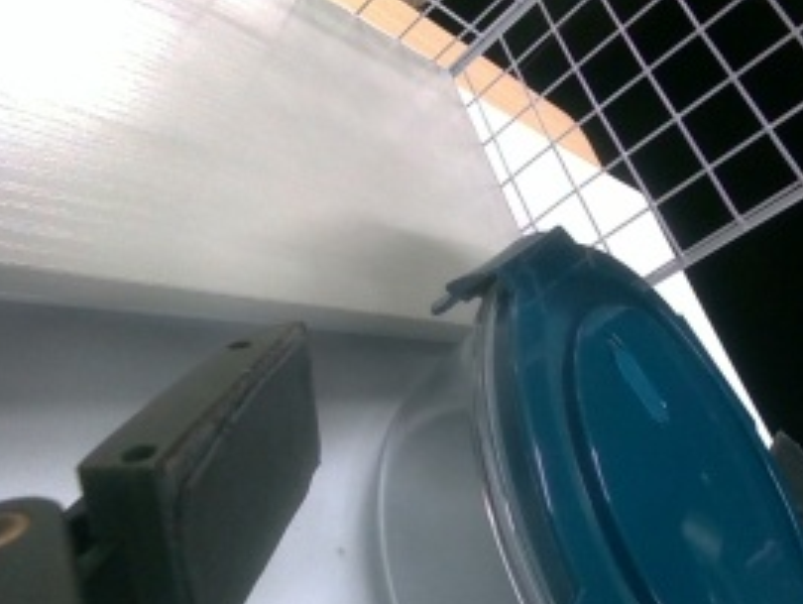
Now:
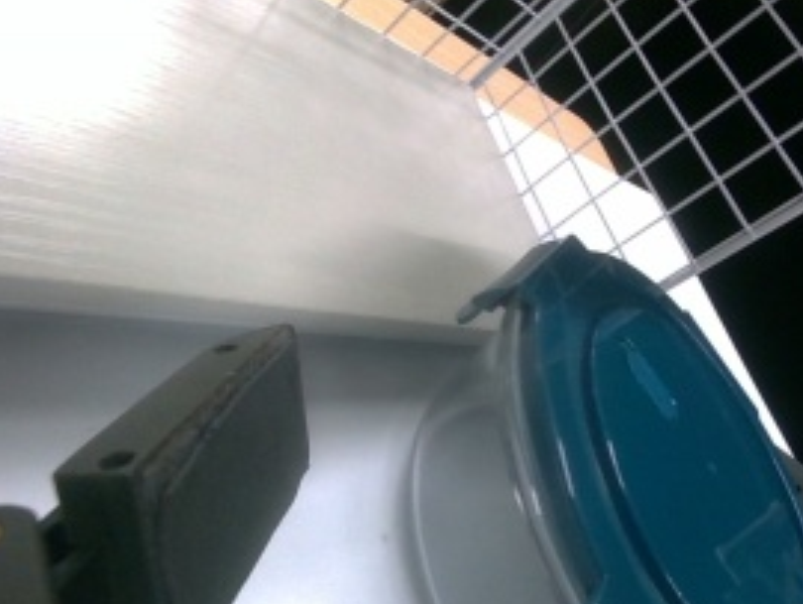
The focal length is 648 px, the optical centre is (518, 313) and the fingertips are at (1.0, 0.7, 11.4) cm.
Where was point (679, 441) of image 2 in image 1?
[669, 448]
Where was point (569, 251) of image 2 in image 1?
[553, 244]
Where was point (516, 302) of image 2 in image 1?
[492, 294]
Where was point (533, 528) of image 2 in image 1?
[505, 543]
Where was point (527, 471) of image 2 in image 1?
[500, 480]
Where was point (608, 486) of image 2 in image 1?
[590, 496]
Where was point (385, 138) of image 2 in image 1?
[360, 125]
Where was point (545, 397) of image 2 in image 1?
[521, 398]
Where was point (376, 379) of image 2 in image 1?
[343, 378]
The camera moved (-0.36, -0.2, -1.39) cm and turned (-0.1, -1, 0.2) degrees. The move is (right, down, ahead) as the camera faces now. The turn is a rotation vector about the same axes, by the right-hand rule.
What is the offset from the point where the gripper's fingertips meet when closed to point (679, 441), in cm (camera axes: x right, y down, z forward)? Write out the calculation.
Same point in image 1: (669, 448)
Lens distortion: small
Without the rotation = (669, 448) rotated by (0.1, 1, -0.2) degrees = (681, 447)
Shift in y = 447 − 441 = 6 px, too small to triangulate
Estimated depth ≈ 17.4 cm
Right of the camera = (x − centre x) × depth / focal length = (679 − 518) × 17.4 / 648 = 4.3 cm
Down from the camera = (y − centre y) × depth / focal length = (441 − 313) × 17.4 / 648 = 3.4 cm
Offset = (right, down, depth) − fingertips = (4.3, 3.4, 17.4) − (1.0, 0.7, 11.4) = (3.3, 2.7, 6.0) cm
Between the fingers? no
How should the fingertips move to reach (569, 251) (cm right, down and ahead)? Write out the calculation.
Same point in image 1: (553, 244)
Lens distortion: small
Without the rotation = (553, 244) rotated by (0.1, 1, -0.2) degrees = (564, 243)
Shift in y = 243 − 251 = -8 px, too small to triangulate
Estimated depth ≈ 18.6 cm
Right of the camera = (x − centre x) × depth / focal length = (569 − 518) × 18.6 / 648 = 1.5 cm
Down from the camera = (y − centre y) × depth / focal length = (251 − 313) × 18.6 / 648 = -1.8 cm
Offset = (right, down, depth) − fingertips = (1.5, -1.8, 18.6) − (1.0, 0.7, 11.4) = (0.5, -2.5, 7.2) cm
Between the fingers? no
